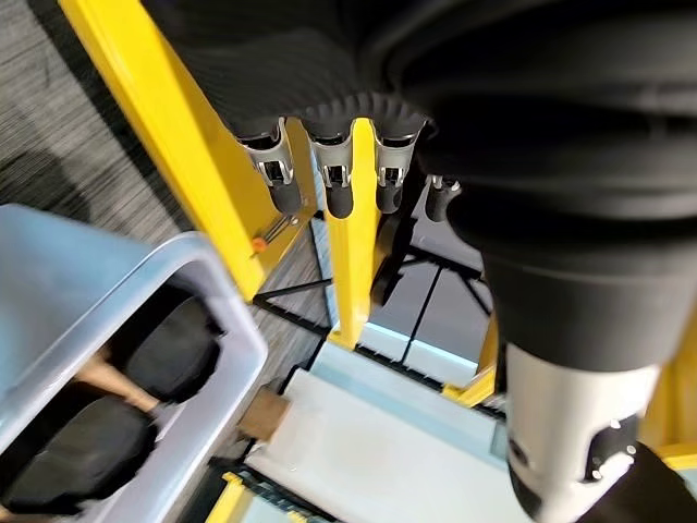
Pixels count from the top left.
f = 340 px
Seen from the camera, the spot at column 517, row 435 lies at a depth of 0.077 meters.
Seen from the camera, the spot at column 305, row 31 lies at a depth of 0.064 meters.
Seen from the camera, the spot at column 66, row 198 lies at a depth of 0.586 meters.
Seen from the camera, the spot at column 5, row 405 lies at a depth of 0.246 meters.
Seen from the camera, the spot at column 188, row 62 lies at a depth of 0.077 meters.
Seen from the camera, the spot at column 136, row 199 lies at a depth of 0.700 meters.
